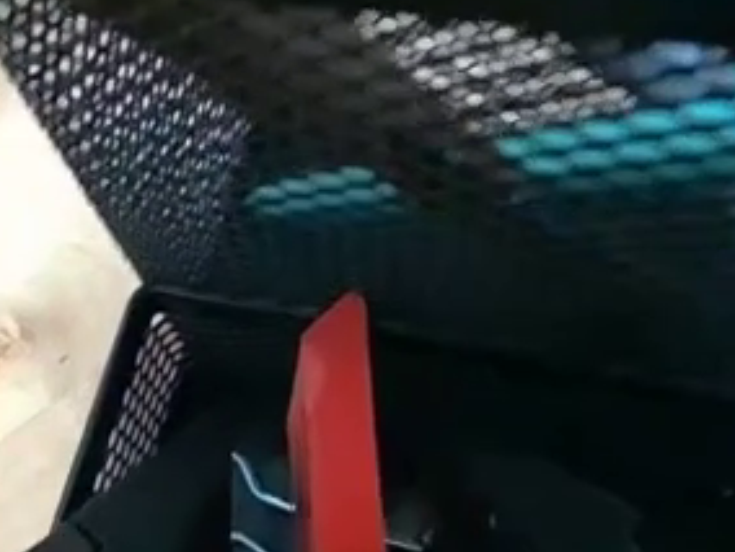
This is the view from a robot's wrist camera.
The actual distance between pixel (653, 335) and pixel (407, 231) is close to three centimetres.
From the viewpoint of this photo, pixel (474, 117) is seven centimetres away.
In this image, the depth of pixel (467, 86) is roughly seven centimetres.
From where the picture was taken, pixel (407, 231) is about nine centimetres away.
